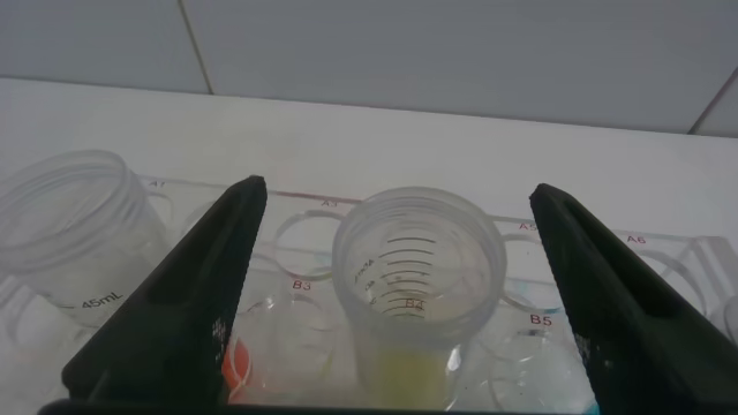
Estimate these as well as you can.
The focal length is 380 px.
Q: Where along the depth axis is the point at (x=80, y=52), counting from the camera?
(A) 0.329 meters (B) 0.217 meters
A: (A) 0.329 meters
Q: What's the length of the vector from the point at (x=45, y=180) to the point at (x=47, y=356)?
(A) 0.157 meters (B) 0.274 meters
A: (A) 0.157 meters
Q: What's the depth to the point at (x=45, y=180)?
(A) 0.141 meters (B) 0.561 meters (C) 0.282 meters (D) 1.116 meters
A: (C) 0.282 meters
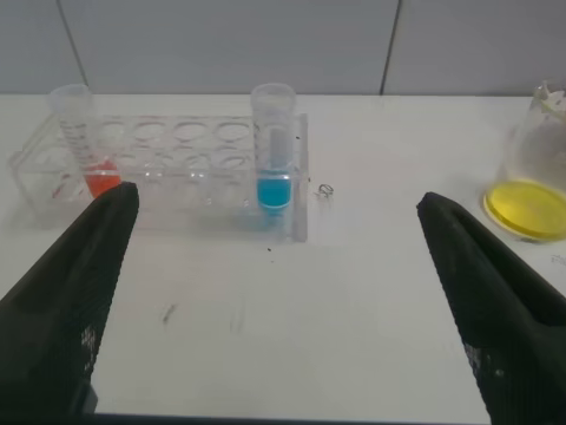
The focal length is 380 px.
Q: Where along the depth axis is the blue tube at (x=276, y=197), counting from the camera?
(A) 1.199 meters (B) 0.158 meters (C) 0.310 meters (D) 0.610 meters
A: (C) 0.310 meters
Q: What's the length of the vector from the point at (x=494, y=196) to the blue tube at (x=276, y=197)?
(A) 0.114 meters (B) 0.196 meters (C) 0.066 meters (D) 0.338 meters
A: (B) 0.196 meters
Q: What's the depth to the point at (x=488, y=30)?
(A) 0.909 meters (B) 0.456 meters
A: (B) 0.456 meters
